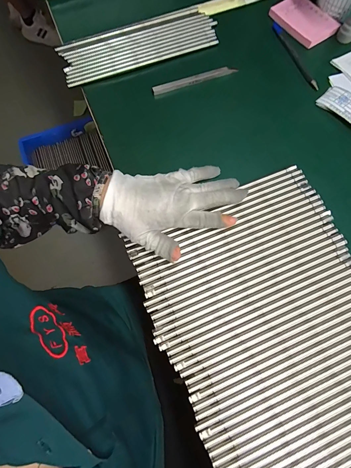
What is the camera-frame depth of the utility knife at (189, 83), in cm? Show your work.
Edge pixels: (152, 93), (236, 69)
Physical size across the view: about 13.1 cm
Size in the image = sqrt((236 - 152)^2 + (93 - 69)^2) = 87 px
Focal length: about 260 px
Distance from the camera = focal length * physical size / size in the image = 260 * 13.1 / 87 = 39.1 cm
